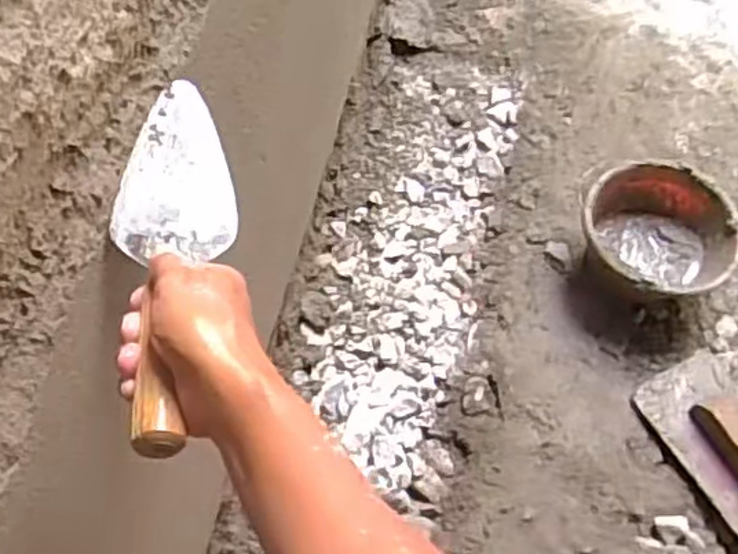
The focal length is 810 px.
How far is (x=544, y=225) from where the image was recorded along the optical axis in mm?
1505

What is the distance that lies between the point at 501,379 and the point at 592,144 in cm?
54.9

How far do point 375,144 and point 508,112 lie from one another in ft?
0.89

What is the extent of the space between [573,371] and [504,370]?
0.402 feet

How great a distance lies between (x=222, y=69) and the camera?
2.533ft

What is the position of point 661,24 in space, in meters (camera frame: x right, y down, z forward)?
(0.631, -0.546, 1.766)

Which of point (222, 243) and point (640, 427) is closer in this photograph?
point (222, 243)

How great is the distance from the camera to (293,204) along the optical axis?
124.3cm

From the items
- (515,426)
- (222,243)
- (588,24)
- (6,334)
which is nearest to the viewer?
(6,334)

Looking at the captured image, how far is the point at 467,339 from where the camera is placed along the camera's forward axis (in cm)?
139.5

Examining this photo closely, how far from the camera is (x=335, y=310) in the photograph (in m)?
1.43

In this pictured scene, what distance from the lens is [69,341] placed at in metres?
0.57

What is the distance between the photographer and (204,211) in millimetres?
616

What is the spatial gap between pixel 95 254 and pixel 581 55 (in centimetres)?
134.8

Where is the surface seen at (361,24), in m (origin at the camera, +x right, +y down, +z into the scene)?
(-0.014, -0.458, 1.460)

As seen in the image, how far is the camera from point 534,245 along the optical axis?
1489mm

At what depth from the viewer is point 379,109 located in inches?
64.58

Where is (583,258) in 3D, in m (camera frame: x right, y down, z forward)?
(0.389, -0.034, 1.488)

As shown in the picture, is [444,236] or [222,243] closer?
[222,243]

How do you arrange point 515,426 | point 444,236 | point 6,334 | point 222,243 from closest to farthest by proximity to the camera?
point 6,334 → point 222,243 → point 515,426 → point 444,236

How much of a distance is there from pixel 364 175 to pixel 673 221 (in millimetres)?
566

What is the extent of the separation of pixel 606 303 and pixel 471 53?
595 millimetres

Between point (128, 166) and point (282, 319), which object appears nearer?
point (128, 166)
